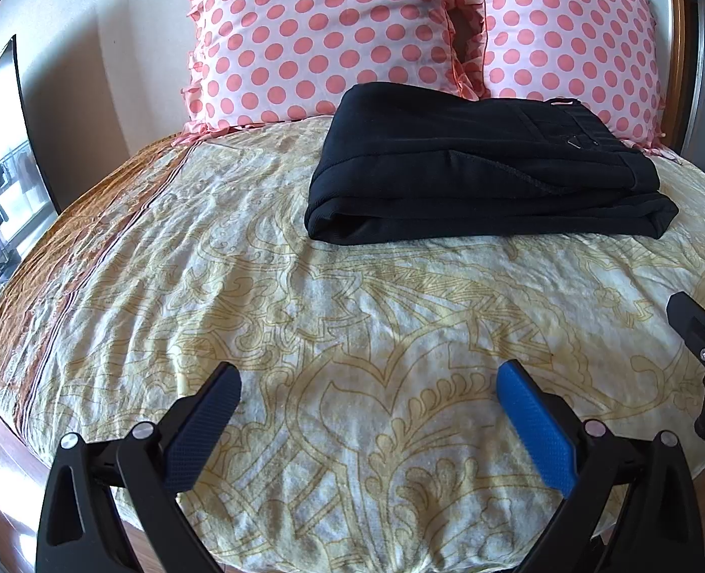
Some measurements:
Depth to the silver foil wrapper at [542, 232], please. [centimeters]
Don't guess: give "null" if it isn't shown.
null
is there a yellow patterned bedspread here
yes
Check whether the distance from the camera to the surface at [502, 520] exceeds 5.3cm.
yes
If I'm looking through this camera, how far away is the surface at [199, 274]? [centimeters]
17.4cm
